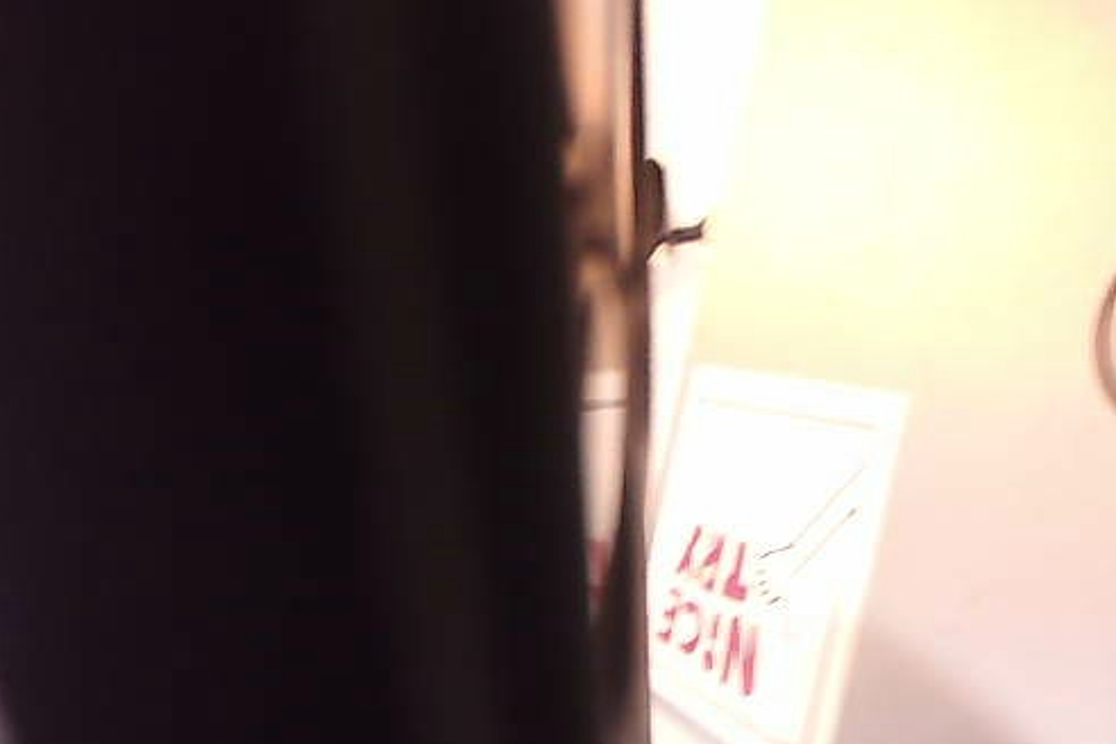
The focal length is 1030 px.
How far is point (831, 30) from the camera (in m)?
0.274
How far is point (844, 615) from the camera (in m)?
0.226
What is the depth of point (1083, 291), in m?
0.190
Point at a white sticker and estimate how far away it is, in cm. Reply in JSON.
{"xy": [779, 477], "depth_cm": 25.6}
